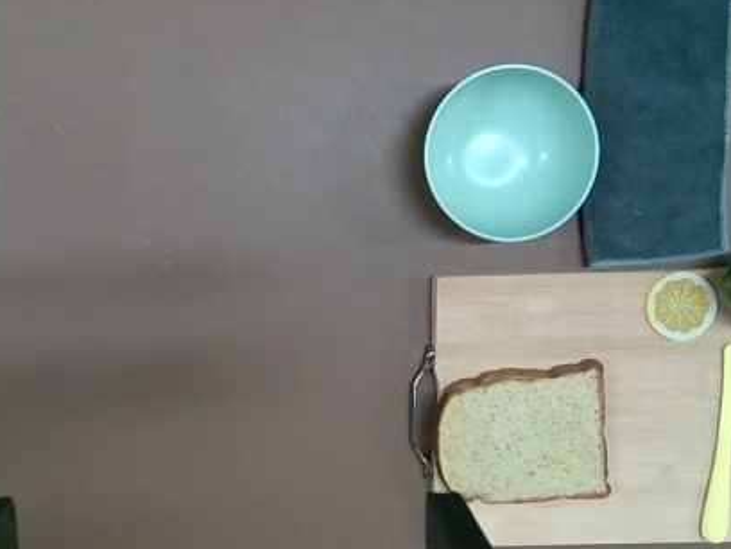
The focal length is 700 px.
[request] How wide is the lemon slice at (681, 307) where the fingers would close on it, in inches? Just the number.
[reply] 2.3
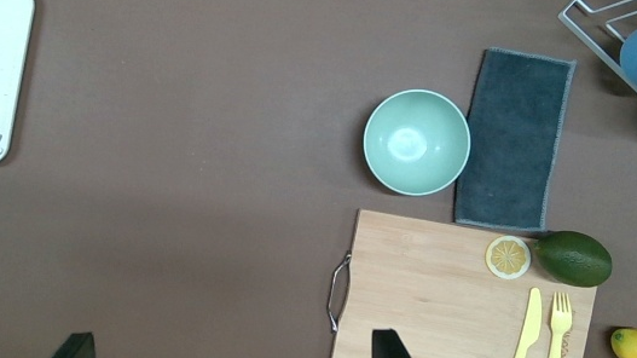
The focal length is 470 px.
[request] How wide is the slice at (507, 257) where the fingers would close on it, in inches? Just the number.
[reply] 2.3
